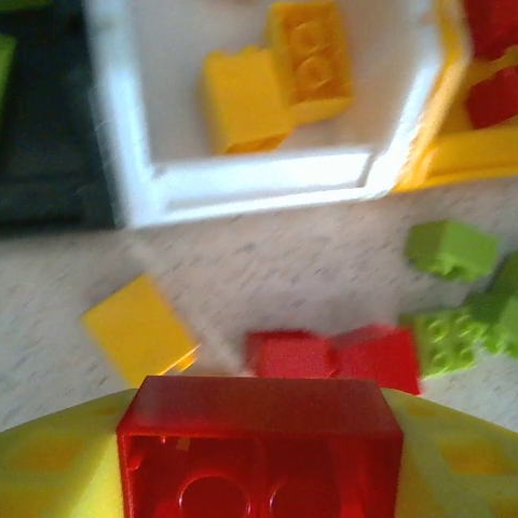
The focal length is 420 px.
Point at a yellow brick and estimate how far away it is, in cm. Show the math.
Location: (138, 329)
Opposite edges: (111, 295), (168, 369)
Apparent span = sqrt((168 - 111)**2 + (369 - 295)**2) = 93 px
Actual span ~ 3.8 cm
Depth = focal length * actual span / apparent span = 420 * 3.8 / 93 = 17.2 cm
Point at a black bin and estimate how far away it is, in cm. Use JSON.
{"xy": [16, 200], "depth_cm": 15.3}
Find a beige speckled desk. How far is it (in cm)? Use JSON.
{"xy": [16, 291], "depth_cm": 18.8}
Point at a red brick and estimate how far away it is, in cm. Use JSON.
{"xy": [259, 442], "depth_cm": 7.2}
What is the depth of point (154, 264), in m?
0.20
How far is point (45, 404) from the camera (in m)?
0.19
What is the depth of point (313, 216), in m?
0.22
